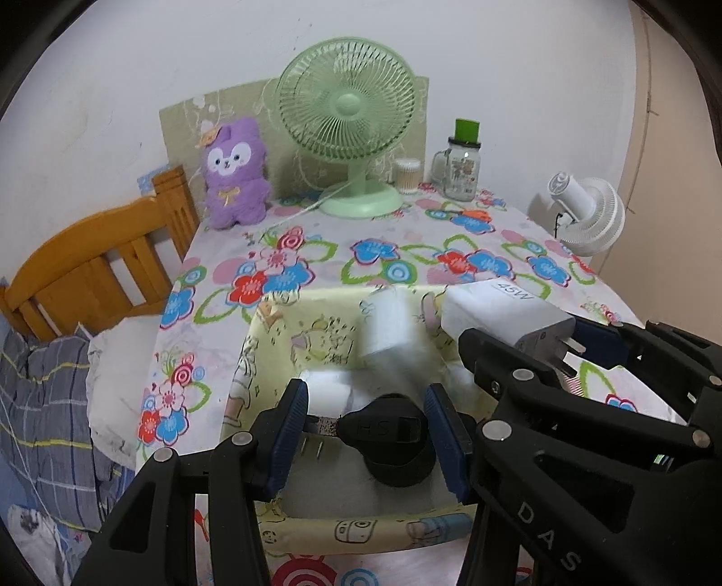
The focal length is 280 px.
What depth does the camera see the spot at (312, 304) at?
about 19 centimeters
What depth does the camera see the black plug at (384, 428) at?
about 11 centimeters
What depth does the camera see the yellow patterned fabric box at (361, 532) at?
about 9 centimeters
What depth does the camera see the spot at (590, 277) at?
about 36 centimeters
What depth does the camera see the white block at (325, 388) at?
about 23 centimeters
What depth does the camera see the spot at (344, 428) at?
about 11 centimeters
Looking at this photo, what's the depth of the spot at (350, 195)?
about 51 centimeters
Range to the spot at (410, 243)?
about 42 centimeters
